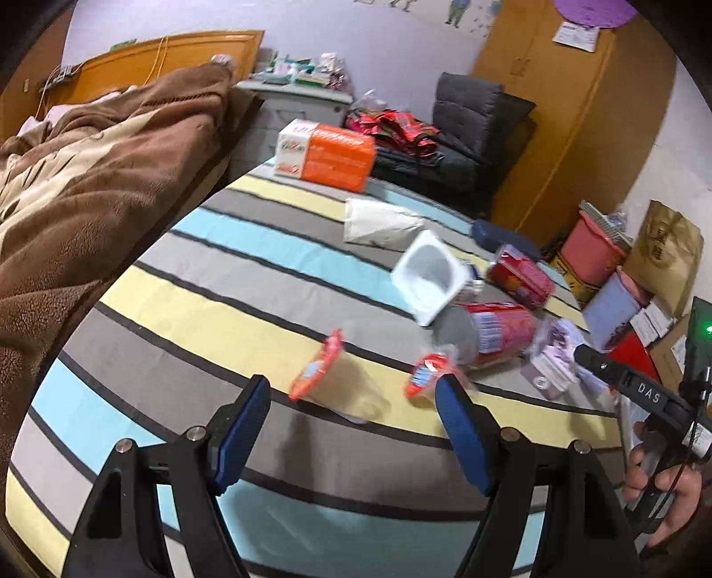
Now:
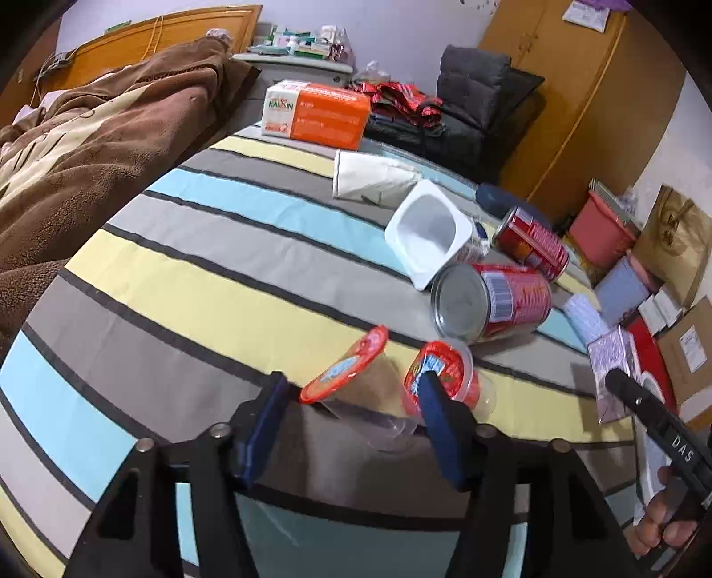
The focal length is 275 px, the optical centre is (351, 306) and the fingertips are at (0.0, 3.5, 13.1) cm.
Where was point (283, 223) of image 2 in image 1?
[305, 269]
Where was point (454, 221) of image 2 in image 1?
[452, 269]
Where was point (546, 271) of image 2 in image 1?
[534, 300]
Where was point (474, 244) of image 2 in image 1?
[468, 285]
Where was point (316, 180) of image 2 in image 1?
[328, 224]
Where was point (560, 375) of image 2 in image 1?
[545, 393]
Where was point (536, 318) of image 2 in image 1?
[522, 346]
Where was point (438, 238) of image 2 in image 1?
[438, 280]
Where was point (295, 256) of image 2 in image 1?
[317, 300]
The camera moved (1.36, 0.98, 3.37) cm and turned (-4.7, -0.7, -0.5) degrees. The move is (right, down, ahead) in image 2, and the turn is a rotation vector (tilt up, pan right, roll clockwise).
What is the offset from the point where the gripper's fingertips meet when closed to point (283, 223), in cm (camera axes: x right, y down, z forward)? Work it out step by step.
Same point in image 1: (305, 269)
Lens distortion: too large to triangulate
Estimated depth ≈ 18.7 cm
Right of the camera ≈ -4.9 cm
Down from the camera ≈ -6.0 cm
Offset = (right, down, depth) − fingertips = (-4.9, -6.0, 18.7) − (0.0, 3.5, 13.1) = (-4.9, -9.5, 5.6) cm
Between the fingers? no
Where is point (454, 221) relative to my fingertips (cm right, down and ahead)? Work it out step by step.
Same point in image 1: (452, 269)
Lens distortion: too large to triangulate
Estimated depth ≈ 15.4 cm
Right of the camera ≈ 6.3 cm
Down from the camera ≈ -5.2 cm
Offset = (right, down, depth) − fingertips = (6.3, -5.2, 15.4) − (0.0, 3.5, 13.1) = (6.3, -8.7, 2.3) cm
Between the fingers? no
